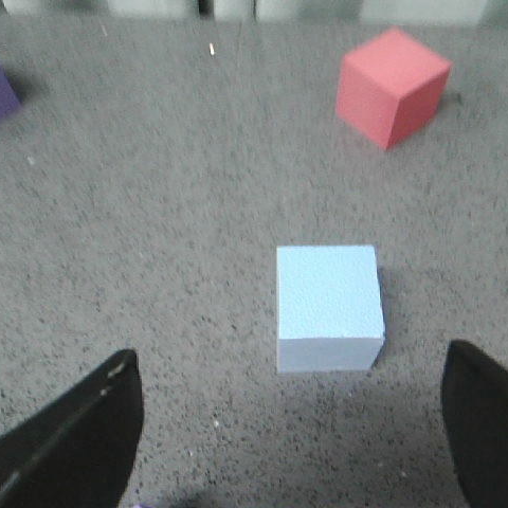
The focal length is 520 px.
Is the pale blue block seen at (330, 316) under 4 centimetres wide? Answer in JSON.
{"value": false}
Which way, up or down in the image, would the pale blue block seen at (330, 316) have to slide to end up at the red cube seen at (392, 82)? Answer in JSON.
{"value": "up"}
